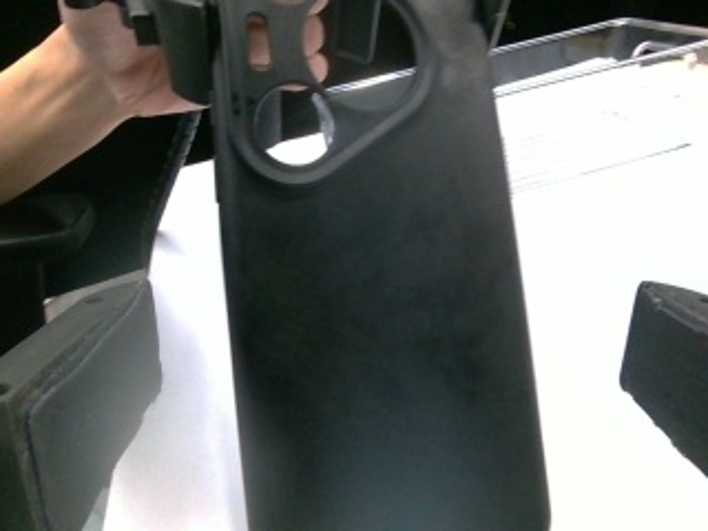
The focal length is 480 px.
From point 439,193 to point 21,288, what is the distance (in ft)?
1.214

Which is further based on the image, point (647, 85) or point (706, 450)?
point (647, 85)

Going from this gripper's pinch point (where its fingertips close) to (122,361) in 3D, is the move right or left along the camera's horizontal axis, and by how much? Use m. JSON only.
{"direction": "left", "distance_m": 0.051}

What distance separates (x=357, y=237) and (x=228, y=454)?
0.444 feet

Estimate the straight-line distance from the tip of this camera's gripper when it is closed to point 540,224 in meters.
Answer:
0.213

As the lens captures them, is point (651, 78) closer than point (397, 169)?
No

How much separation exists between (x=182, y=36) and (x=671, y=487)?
0.625ft

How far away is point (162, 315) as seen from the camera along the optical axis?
282 millimetres

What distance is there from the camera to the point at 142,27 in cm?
9.6

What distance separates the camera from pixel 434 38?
102 mm

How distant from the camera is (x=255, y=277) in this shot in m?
0.090

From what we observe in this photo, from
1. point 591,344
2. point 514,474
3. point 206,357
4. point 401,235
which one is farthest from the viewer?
point 206,357

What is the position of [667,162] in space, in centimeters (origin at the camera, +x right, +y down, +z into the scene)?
(21.4, -7.0, 33.1)

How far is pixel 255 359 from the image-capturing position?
8.9 centimetres

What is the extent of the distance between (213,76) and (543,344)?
0.602 feet

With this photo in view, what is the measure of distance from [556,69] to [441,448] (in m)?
0.376

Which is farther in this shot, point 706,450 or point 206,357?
point 206,357

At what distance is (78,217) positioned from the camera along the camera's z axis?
356 millimetres

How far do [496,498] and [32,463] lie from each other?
98mm

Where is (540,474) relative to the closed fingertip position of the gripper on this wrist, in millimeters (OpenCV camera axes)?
(40, 46, 8)

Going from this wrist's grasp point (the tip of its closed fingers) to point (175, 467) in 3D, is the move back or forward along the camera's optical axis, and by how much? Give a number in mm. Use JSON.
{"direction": "forward", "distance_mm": 76}

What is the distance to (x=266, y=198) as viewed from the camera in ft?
0.296

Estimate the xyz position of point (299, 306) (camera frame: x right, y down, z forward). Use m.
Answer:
(-0.010, 0.008, 0.091)

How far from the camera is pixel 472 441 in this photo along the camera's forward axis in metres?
0.097

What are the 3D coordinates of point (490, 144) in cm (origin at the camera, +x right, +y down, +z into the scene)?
(3.0, -2.6, 10.6)

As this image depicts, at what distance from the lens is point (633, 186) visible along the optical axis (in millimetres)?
312

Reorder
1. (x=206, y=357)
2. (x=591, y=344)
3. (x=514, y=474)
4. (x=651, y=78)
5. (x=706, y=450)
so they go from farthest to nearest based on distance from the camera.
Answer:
1. (x=651, y=78)
2. (x=206, y=357)
3. (x=591, y=344)
4. (x=514, y=474)
5. (x=706, y=450)
